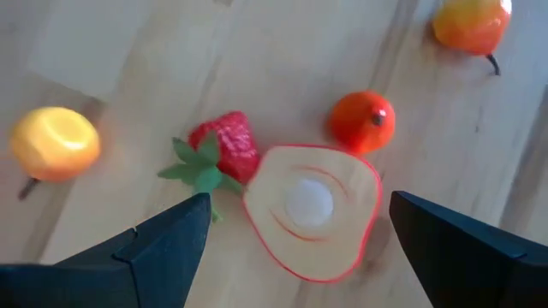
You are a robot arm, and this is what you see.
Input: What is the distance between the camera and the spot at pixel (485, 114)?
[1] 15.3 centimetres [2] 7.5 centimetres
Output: [1]
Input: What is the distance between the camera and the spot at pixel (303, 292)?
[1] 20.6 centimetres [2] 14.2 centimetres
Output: [2]
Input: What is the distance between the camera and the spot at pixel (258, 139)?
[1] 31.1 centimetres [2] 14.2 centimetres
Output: [2]
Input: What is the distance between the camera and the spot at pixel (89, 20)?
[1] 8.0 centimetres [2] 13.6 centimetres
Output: [2]
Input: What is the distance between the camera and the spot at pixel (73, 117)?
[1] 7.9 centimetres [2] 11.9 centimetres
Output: [2]
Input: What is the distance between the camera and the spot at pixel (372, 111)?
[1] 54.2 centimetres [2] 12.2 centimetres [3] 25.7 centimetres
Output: [2]
